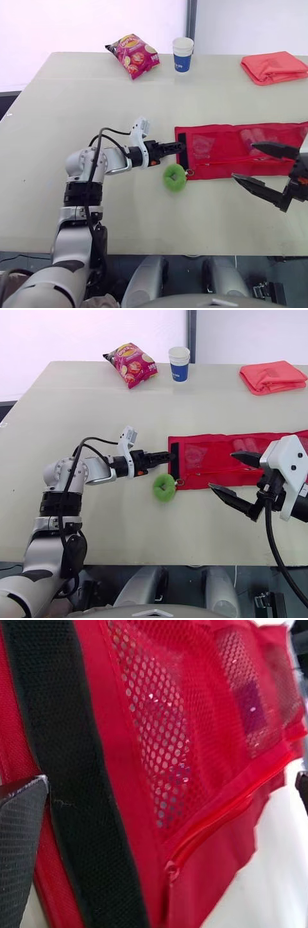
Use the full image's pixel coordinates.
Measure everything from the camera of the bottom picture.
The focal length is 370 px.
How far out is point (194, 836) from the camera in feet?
0.525

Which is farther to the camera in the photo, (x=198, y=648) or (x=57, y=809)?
(x=198, y=648)

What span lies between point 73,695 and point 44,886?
0.055 metres

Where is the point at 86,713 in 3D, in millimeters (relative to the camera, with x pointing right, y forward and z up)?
(-21, 114, 19)

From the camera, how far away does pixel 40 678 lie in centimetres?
10.4

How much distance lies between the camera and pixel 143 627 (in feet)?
0.512

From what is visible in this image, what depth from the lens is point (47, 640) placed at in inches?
4.21

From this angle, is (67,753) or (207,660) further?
(207,660)

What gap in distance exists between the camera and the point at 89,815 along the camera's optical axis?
0.111m

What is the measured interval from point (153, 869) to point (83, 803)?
38 millimetres

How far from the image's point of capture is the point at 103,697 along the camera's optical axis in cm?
12.2

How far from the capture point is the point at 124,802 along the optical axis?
124 millimetres

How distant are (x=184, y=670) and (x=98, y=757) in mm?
84

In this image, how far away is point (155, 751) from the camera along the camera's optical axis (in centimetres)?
14.4

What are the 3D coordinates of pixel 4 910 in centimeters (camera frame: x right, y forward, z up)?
(-2.8, 7.0, -2.5)
